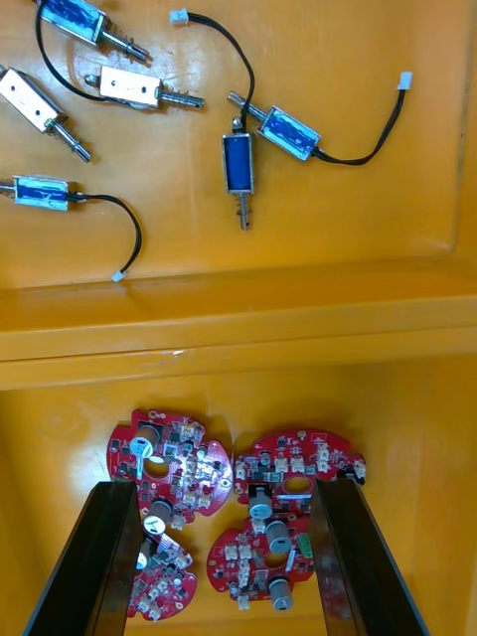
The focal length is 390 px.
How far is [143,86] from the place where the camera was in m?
0.194

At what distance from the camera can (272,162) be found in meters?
0.218

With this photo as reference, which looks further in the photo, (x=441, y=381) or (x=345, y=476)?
(x=345, y=476)

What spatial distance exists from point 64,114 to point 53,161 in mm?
26

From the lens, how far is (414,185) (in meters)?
0.222

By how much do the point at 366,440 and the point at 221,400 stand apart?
0.350 feet

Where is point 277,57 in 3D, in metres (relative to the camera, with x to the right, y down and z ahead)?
(0.025, -0.131, 0.202)

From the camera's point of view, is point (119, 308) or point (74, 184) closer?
point (119, 308)

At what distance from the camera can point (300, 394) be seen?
0.860 feet

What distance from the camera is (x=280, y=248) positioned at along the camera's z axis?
9.20 inches

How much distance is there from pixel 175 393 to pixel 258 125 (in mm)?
173

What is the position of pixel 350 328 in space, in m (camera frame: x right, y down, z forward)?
(0.056, 0.009, 0.180)

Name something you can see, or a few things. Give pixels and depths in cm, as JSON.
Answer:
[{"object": "round red circuit boards", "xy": [168, 462], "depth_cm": 27.3}]

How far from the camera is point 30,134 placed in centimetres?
21.5

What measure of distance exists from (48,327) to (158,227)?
0.086 metres

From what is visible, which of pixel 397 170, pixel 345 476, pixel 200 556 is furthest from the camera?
pixel 200 556

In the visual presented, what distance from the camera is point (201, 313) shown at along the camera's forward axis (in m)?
0.182

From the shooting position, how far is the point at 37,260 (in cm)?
23.8
